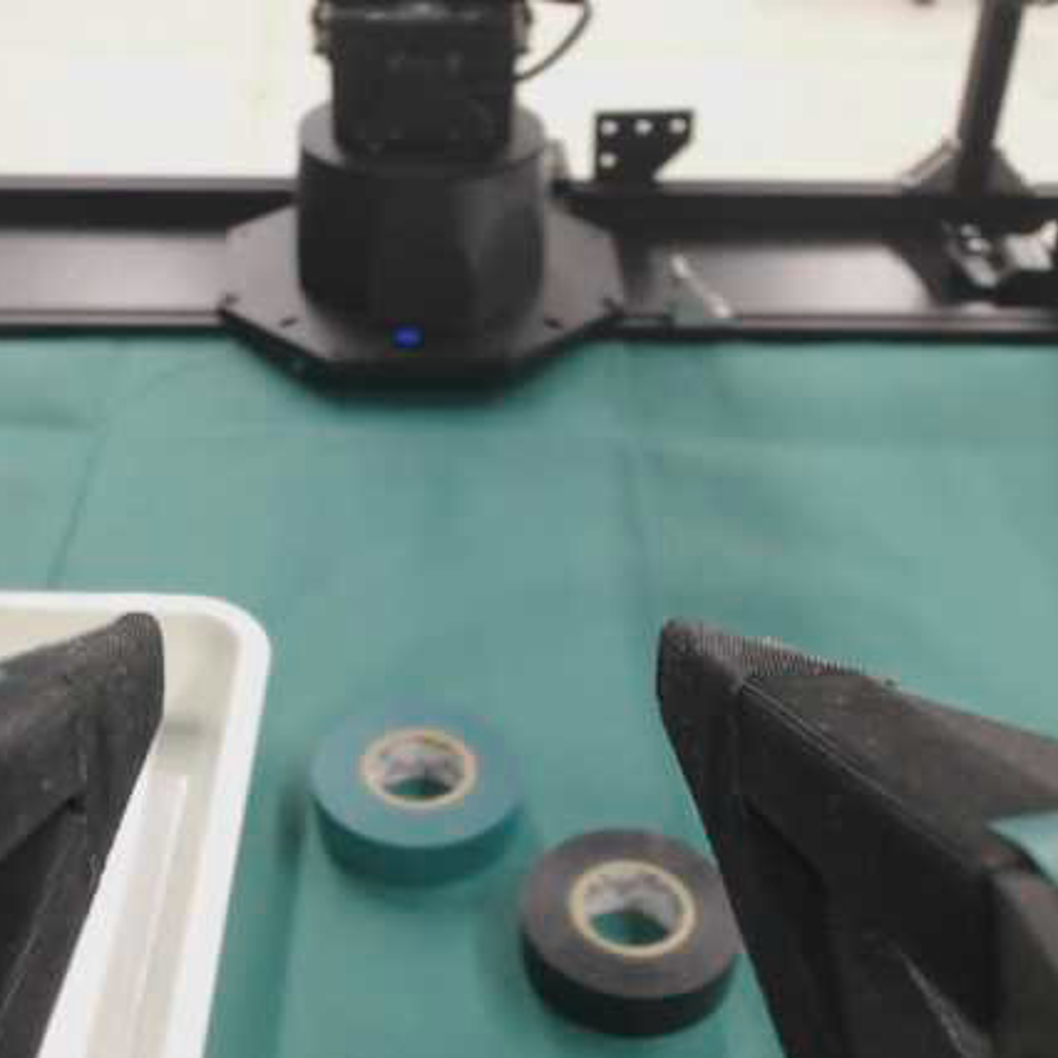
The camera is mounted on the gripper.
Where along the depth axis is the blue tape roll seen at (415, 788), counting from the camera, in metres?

Roughly 0.536 metres

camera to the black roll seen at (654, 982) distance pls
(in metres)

Roughly 0.454 metres

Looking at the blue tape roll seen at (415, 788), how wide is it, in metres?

Roughly 0.065 metres

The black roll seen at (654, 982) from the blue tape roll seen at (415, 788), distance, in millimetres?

Roughly 116 millimetres

